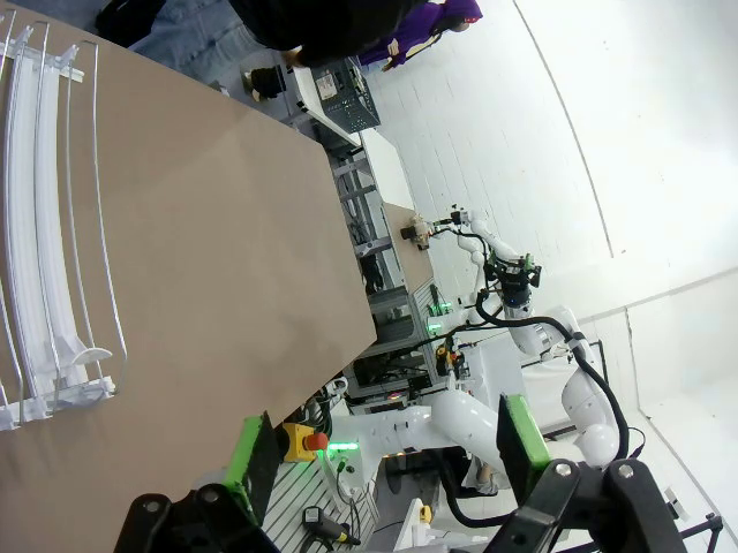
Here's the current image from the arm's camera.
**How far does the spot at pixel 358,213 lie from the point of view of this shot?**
approx. 3932 mm

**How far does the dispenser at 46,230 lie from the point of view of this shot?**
approx. 305 mm

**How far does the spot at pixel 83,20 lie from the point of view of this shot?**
approx. 1203 mm

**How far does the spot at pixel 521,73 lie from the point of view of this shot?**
approx. 4015 mm

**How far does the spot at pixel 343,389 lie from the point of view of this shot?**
approx. 1154 mm

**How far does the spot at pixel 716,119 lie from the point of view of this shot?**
approx. 3297 mm

